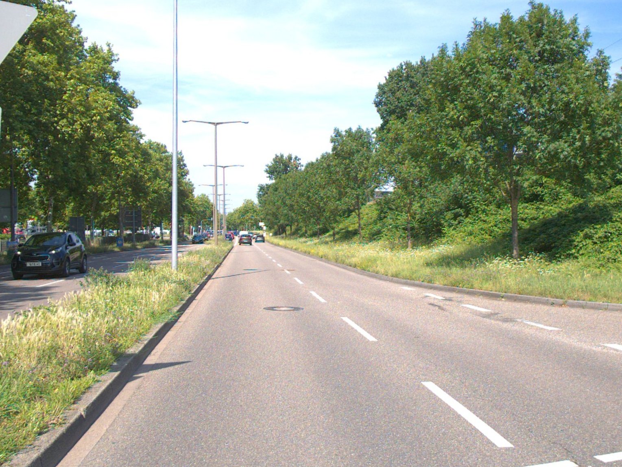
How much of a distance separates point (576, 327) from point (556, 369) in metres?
3.83

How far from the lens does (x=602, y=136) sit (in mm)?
20315

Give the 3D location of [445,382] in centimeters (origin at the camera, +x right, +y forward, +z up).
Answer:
(135, 655, -142)

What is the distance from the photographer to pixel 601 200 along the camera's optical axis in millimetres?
24451

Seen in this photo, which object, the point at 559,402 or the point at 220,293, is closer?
the point at 559,402

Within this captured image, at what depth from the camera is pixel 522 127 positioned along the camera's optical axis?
65.1 ft

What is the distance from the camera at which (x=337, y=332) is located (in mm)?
10087

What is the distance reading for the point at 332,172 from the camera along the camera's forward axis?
1996 inches

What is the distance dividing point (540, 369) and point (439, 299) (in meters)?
8.40

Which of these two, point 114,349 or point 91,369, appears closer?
point 91,369

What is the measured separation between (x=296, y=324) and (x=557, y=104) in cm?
1229

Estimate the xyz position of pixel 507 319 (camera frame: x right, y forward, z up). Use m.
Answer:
(3.60, 11.91, -1.49)

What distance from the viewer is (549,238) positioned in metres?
23.7

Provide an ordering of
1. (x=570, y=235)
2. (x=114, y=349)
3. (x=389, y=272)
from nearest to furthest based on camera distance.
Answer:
(x=114, y=349)
(x=570, y=235)
(x=389, y=272)

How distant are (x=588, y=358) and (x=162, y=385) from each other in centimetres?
505

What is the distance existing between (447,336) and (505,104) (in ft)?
38.1

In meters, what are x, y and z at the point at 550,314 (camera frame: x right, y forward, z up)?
(4.59, 12.46, -1.48)

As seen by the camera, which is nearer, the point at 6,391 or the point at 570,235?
the point at 6,391

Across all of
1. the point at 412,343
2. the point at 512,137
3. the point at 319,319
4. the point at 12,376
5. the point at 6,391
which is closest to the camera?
the point at 6,391

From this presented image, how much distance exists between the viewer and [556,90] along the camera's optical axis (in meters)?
19.4

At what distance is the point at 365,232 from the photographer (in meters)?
63.4

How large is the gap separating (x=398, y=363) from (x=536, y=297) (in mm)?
9432

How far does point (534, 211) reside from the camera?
3035 centimetres
